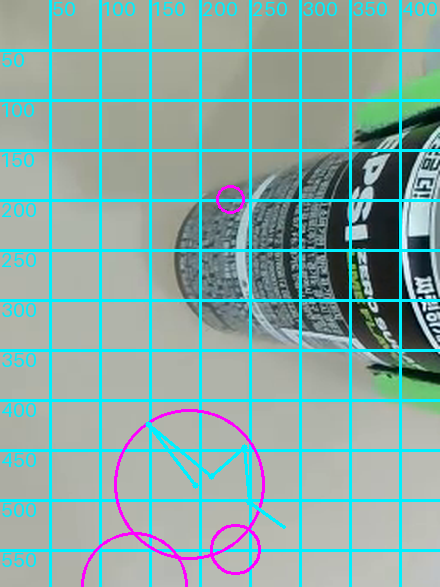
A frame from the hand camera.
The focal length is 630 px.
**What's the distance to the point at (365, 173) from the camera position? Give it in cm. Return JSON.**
{"estimate_cm": 12.1}

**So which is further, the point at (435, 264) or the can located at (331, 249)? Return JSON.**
{"estimate": "can located at (331, 249)"}

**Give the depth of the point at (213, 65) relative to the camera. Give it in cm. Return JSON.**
{"estimate_cm": 24.8}

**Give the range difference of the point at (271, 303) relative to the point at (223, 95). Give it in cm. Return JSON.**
{"estimate_cm": -9.2}

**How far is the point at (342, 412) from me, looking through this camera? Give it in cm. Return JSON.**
{"estimate_cm": 29.9}

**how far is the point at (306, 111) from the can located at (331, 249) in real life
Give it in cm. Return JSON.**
{"estimate_cm": 15.4}

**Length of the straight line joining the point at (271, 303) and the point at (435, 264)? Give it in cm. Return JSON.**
{"estimate_cm": 6.3}

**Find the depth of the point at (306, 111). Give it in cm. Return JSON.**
{"estimate_cm": 26.3}

